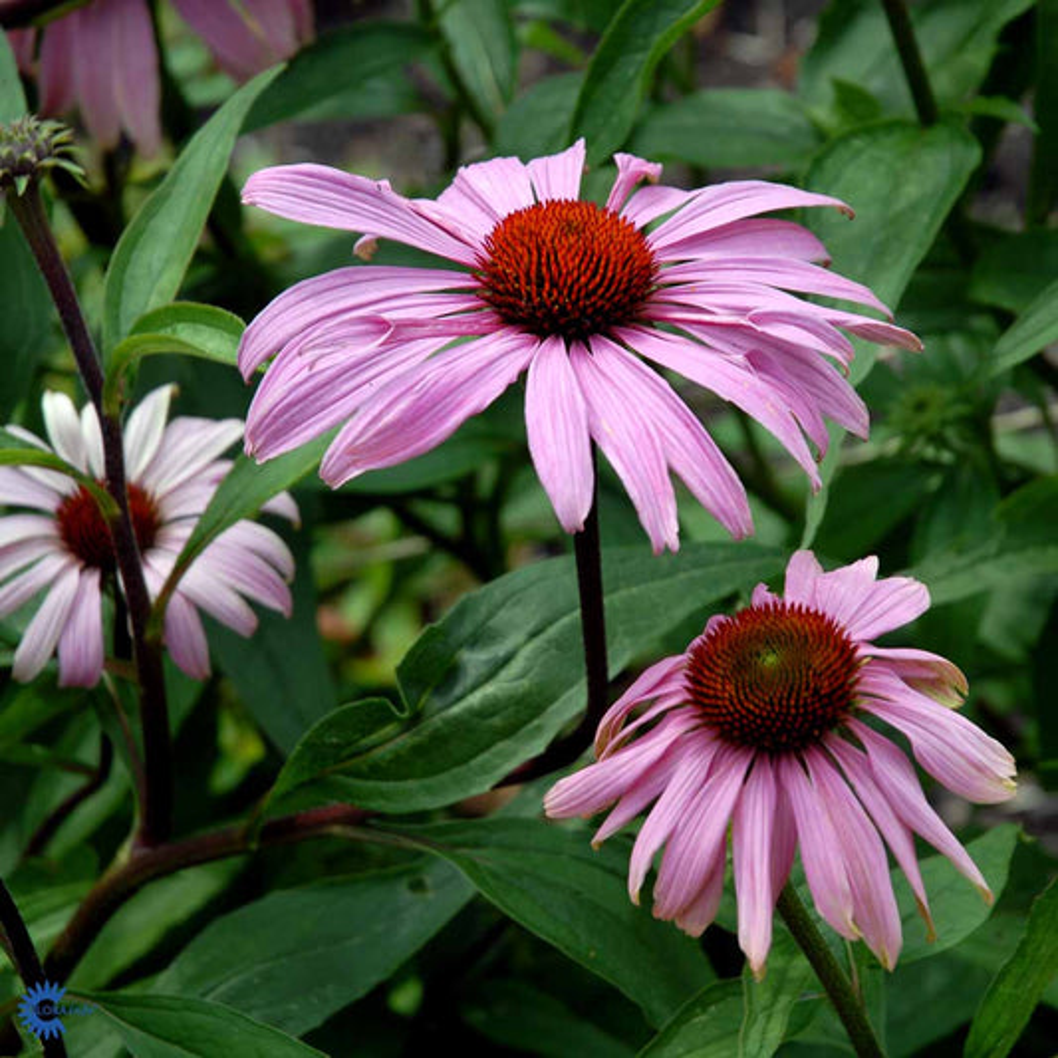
The true length of the flower head seen at column 556, row 328, not its pixel size, is 105mm.
The true length of the flower stem seen at column 122, row 527, not its pixel size, is 119mm.
The drooping petal seen at column 350, row 207 is roughly 9mm across.
Measured across, the pollen-covered disc florets seen at column 566, row 268 comes to 29mm.
In reality, the large green leaf seen at column 525, row 667 is 29mm wide.
